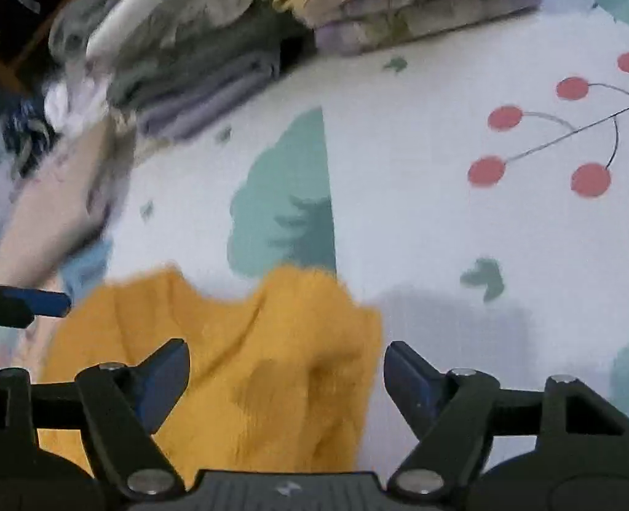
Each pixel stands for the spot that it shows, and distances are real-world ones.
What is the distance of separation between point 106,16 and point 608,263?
0.496 m

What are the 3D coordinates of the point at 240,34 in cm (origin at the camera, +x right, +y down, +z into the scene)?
(-7.4, -22.9, 42.7)

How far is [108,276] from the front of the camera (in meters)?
0.445

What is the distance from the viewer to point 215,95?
481 mm

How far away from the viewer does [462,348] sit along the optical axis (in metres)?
0.215

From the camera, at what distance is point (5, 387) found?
0.068 metres

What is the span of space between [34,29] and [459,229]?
116.2 centimetres

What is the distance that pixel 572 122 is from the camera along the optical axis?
0.242 meters

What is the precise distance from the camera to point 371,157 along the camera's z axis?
12.79 inches

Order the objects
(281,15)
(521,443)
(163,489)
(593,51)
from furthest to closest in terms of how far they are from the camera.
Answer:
(281,15) > (593,51) > (521,443) > (163,489)

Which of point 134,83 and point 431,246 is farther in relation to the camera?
point 134,83

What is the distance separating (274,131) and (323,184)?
110 mm

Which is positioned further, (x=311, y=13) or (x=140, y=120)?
(x=140, y=120)

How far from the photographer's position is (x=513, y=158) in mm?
255

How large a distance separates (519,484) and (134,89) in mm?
541

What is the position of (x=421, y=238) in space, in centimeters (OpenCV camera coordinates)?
(6.3, -1.0, 26.3)

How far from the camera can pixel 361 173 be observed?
1.051ft

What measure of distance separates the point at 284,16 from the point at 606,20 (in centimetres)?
31.7

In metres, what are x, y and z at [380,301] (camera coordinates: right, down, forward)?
(0.037, 0.026, 0.256)

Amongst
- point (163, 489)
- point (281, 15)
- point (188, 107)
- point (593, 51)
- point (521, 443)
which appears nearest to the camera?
point (163, 489)

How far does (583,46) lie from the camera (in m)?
0.264

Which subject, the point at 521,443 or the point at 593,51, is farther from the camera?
the point at 593,51

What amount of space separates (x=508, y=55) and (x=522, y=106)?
0.062m
